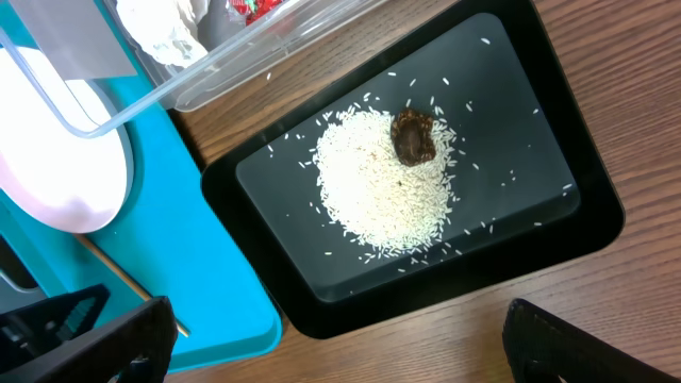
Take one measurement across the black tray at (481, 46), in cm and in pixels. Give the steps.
True size ≈ 19.4 cm
Edges: (355, 69), (454, 295)
Apparent size = √((454 − 355)² + (295 − 69)²) = 247 px
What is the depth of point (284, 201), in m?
0.319
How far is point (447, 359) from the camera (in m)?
0.340
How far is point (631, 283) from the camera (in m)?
0.272
